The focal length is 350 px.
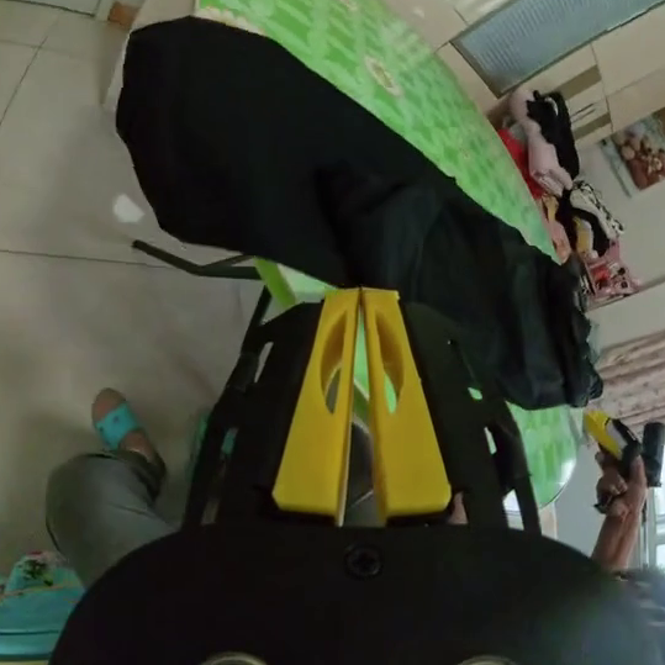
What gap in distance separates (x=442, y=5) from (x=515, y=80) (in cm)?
65.4

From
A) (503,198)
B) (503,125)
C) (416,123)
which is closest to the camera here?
(416,123)

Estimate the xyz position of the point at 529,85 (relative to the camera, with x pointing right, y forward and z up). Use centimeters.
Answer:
(103.7, 133.4, 127.3)

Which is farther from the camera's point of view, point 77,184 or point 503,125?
point 503,125

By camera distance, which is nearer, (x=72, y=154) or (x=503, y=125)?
(x=72, y=154)

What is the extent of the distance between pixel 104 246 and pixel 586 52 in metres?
2.374

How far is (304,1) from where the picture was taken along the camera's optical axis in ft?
1.438

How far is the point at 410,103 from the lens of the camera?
580 mm

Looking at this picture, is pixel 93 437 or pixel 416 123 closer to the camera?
pixel 416 123

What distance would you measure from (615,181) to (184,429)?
127.53 inches

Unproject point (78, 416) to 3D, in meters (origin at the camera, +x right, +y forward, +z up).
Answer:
(-0.795, 0.911, -0.279)

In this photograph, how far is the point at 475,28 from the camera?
1.010m

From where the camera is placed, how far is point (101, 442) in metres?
0.951

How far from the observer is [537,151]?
1341 millimetres

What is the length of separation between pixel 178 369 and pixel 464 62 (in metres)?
1.774

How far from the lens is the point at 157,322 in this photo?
115.0cm

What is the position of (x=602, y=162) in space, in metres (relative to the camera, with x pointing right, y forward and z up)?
(2.178, 2.036, 1.318)

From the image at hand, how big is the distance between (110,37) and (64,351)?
153.0cm

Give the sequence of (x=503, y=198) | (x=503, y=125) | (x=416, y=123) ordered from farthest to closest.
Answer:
(x=503, y=125) > (x=503, y=198) > (x=416, y=123)

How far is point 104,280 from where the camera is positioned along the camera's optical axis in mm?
1037

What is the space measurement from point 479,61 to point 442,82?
0.663 meters

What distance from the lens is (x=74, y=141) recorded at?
0.996 m

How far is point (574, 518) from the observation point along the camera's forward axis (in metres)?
2.176
